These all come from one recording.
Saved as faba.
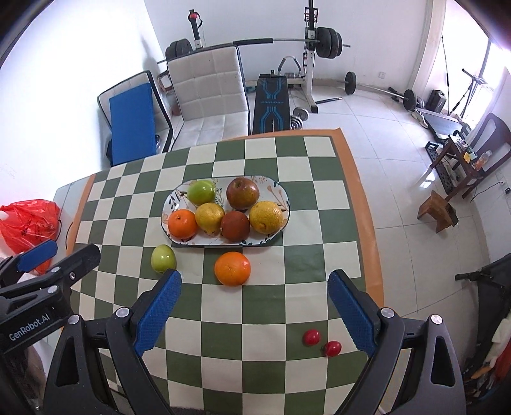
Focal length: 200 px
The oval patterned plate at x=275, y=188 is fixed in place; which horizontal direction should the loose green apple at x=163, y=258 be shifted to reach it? Right
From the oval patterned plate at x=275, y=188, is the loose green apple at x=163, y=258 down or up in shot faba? Down
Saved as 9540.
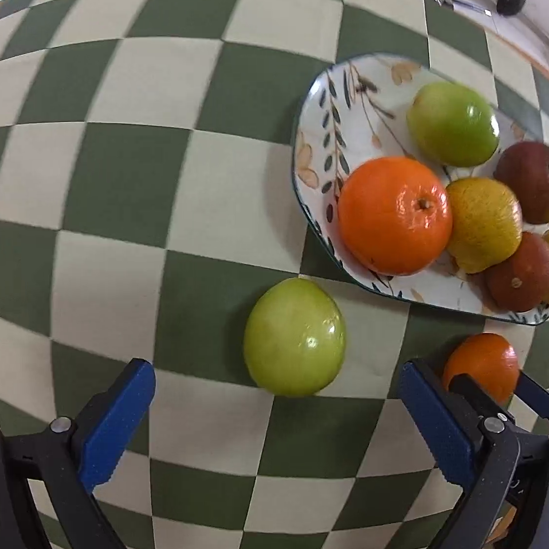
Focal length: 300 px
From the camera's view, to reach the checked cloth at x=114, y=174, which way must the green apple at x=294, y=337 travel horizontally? Left
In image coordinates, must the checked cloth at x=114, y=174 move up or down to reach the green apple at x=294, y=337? Down
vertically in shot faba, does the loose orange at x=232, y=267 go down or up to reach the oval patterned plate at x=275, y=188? Up
